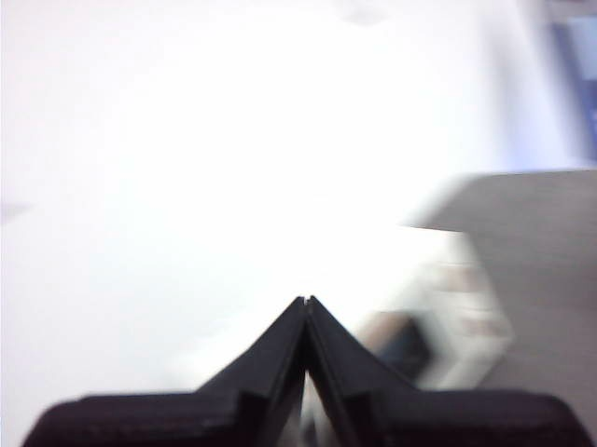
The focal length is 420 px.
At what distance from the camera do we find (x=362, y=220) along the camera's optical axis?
935 millimetres

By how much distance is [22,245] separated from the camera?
59.4 centimetres

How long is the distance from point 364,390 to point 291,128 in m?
0.782

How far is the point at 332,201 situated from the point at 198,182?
0.951ft

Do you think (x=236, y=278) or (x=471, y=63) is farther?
(x=471, y=63)

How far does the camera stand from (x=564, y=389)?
50.3cm

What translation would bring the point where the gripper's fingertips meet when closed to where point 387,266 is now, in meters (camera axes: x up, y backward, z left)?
(-0.025, -0.378, -0.099)

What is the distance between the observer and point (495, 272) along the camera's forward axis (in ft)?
2.418

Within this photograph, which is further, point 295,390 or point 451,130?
point 451,130

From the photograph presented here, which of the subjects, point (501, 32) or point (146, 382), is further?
point (501, 32)

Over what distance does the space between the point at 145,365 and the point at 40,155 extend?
360 mm

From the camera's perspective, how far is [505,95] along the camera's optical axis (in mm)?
1131

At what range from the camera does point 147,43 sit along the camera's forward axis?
67.2 centimetres

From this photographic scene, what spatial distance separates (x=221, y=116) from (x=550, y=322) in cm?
61.0

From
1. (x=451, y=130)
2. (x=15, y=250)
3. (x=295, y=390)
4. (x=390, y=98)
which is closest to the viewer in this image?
(x=295, y=390)

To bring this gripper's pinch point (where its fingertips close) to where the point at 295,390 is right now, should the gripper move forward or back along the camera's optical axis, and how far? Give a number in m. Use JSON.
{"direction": "back", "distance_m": 0.030}

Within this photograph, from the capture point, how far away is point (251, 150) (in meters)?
0.782

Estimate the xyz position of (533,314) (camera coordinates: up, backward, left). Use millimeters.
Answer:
(-132, -623, -333)

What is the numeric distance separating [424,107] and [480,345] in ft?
1.973

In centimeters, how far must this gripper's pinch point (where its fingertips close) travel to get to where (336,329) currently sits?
2.8

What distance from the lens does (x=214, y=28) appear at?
0.735 m

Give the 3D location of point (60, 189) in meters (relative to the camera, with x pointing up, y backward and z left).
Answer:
(0.050, -0.614, 0.353)

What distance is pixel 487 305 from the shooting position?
0.677 meters

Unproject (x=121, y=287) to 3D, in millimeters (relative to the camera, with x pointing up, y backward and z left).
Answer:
(-100, -670, 290)

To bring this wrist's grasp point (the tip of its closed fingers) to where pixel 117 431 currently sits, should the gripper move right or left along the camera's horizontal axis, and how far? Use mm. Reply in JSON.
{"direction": "left", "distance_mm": 23}

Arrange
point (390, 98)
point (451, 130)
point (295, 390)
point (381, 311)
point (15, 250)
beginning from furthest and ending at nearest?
1. point (451, 130)
2. point (390, 98)
3. point (15, 250)
4. point (381, 311)
5. point (295, 390)

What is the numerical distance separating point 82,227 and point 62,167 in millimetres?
92
